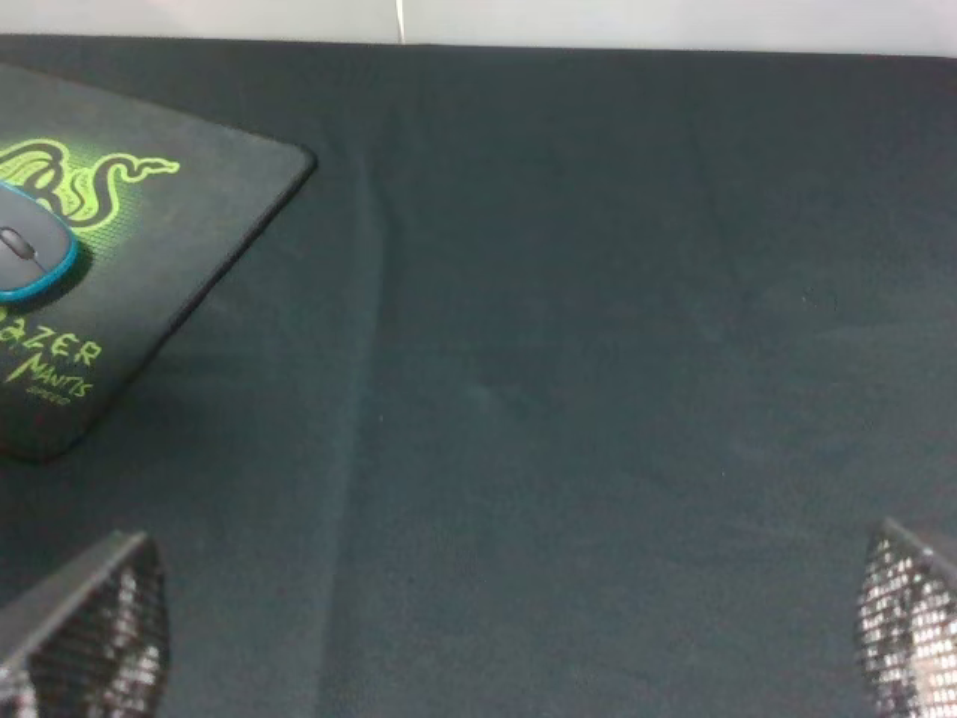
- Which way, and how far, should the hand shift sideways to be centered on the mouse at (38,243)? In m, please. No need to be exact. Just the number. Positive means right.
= -0.23
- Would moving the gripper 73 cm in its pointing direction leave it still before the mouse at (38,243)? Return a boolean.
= false
